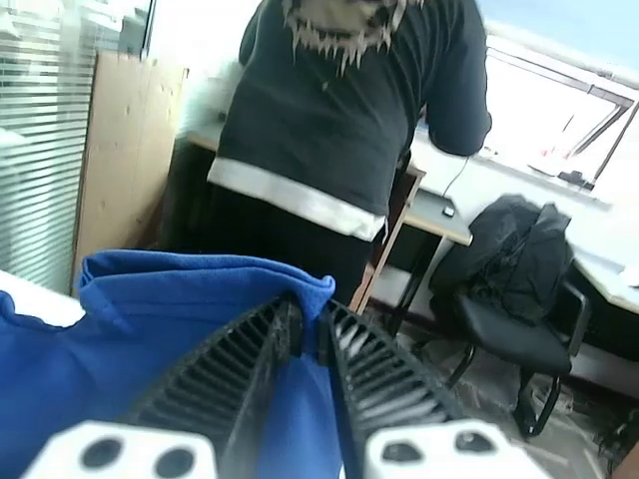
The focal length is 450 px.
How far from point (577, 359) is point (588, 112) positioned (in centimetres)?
118.8

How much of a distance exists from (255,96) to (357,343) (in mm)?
739

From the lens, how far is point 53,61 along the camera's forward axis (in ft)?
3.327

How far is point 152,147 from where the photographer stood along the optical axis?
147.1 cm

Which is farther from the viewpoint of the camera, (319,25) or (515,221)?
(515,221)

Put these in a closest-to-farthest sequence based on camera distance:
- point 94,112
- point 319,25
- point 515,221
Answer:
1. point 319,25
2. point 94,112
3. point 515,221

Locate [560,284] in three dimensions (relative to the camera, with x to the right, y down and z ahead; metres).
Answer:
(1.028, 0.201, 2.012)

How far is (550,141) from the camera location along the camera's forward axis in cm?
213.8

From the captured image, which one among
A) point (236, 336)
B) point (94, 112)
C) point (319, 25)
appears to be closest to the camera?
point (236, 336)

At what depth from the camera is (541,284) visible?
6.505 ft

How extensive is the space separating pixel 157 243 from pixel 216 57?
30.05 inches

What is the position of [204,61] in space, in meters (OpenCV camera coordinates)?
(-0.466, -0.664, 1.680)

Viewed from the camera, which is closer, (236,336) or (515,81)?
(236,336)

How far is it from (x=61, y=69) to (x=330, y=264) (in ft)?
2.566

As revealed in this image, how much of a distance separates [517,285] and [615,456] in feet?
2.867

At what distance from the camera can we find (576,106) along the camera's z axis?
2.074m

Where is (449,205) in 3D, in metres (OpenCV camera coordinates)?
(0.567, -0.164, 2.124)

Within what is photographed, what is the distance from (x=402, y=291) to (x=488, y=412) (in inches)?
26.96

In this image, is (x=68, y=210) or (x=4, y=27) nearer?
(x=4, y=27)

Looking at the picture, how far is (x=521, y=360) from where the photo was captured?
178.1 cm

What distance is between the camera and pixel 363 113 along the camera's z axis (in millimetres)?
741

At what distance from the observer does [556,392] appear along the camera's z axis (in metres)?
1.847

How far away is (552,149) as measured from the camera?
2.148 metres
